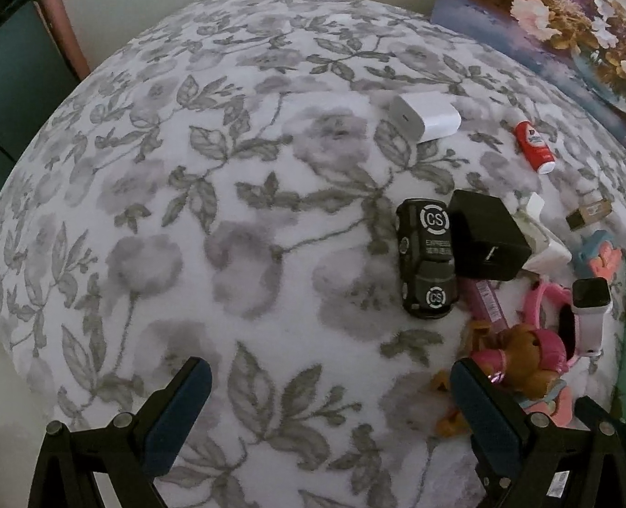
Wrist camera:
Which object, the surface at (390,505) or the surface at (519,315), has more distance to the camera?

surface at (519,315)

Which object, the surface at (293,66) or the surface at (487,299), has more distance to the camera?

surface at (293,66)

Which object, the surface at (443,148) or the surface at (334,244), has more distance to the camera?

surface at (443,148)

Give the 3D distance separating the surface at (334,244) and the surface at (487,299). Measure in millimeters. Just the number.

102

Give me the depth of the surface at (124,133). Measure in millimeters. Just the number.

224

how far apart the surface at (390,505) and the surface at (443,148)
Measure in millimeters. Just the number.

259

